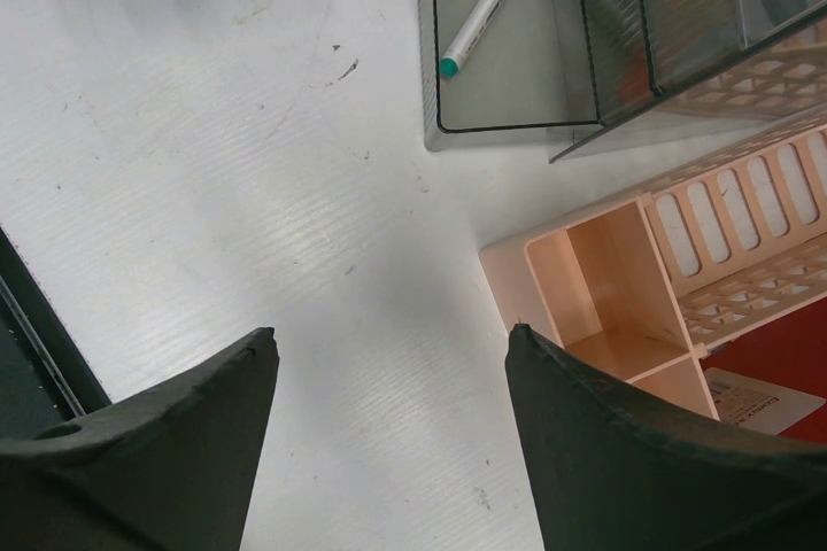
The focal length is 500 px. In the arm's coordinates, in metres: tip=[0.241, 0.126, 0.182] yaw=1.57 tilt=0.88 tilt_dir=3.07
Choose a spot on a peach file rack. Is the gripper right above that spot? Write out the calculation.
Peach file rack: pixel (620, 286)
Going straight down, the gripper lands at: (372, 307)
Error right in the picture ≈ 0.142 m
Error up in the picture ≈ 0.013 m
Picture right, in the arm's axes = (cos(yaw), sin(yaw)) = (cos(1.57), sin(1.57)) = (0.001, 1.000)
Picture up, in the arm's axes = (-sin(yaw), cos(yaw)) = (-1.000, 0.001)
Move = error right * picture right + error up * picture up = 0.142 * (0.001, 1.000) + 0.013 * (-1.000, 0.001) = (-0.013, 0.142) m
Goal = tip + move = (0.241, 0.126) + (-0.013, 0.142) = (0.228, 0.268) m
Length of the move = sqrt((-0.013)^2 + 0.142^2) = 0.143 m
Lined up (within 0.02 m)? 0.143 >= 0.02, so no
